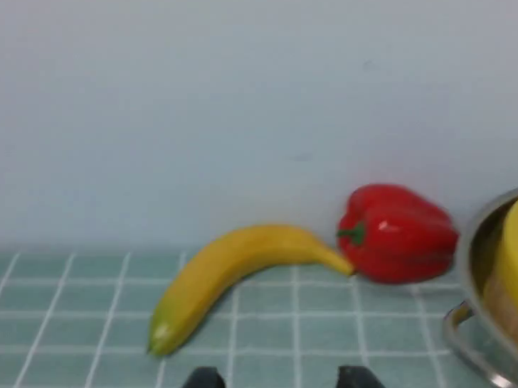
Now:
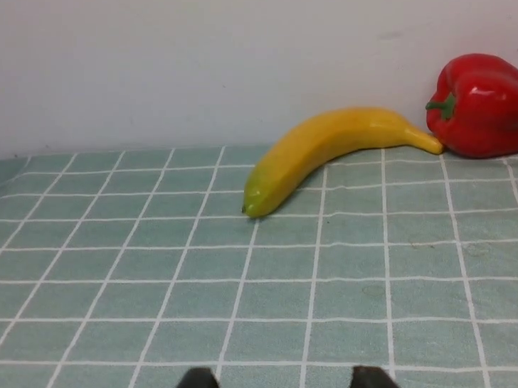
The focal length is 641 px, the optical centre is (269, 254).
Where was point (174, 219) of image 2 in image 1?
[72, 352]
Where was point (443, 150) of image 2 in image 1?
[355, 271]
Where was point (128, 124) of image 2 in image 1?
[24, 223]
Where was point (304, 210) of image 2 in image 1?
[214, 343]
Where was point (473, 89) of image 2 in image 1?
[381, 224]
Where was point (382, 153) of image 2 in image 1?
[294, 271]
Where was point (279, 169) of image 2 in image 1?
[187, 302]
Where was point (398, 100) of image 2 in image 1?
[312, 214]
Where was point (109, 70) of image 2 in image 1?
[2, 171]
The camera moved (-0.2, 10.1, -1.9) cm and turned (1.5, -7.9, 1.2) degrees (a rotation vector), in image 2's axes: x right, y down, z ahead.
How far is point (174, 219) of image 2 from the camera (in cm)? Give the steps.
In image 1: (72, 352)
Lens distortion: small
Corrected for the turn = (72, 352) rotated by (-1.5, 7.9, -1.2) degrees = (167, 369)
Shift in y = 369 - 219 = 150 px
Pixels from centre = 369 - 254 = 115 px
Depth = (focal length * move down - pixels from centre * move ahead) / shift = (641 * 10.1 - 115 * (-1.9)) / 150 = (6474.1 - (-218.5)) / 150 = 6692.6 / 150 = 44.6 cm
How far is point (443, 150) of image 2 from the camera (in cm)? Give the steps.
In image 1: (355, 271)
Lens distortion: small
Corrected for the turn = (355, 271) rotated by (-1.5, 7.9, -1.2) degrees = (448, 286)
Shift in y = 286 - 150 = 136 px
Pixels from centre = 286 - 254 = 32 px
Depth = (focal length * move down - pixels from centre * move ahead) / shift = (641 * 10.1 - 32 * (-1.9)) / 136 = (6474.1 - (-60.8)) / 136 = 6534.9 / 136 = 48.1 cm
